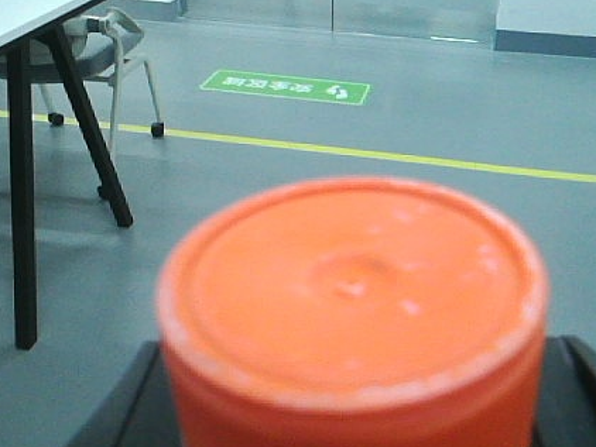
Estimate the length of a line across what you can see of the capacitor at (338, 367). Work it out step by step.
Actual size ≈ 4.0 cm
Opposite edges: (165, 367), (541, 367)
Size in the image = 541 - 165 = 376 px
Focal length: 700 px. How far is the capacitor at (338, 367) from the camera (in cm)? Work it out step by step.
Depth = focal length × actual size / size in the image = 700 × 4.0 / 376 = 7.4 cm
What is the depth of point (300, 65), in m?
3.57
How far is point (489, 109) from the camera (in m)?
3.08
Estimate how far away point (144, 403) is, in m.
0.09
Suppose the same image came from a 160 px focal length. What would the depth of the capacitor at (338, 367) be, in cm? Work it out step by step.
Depth = focal length × actual size / size in the image = 160 × 4.0 / 376 = 1.7 cm
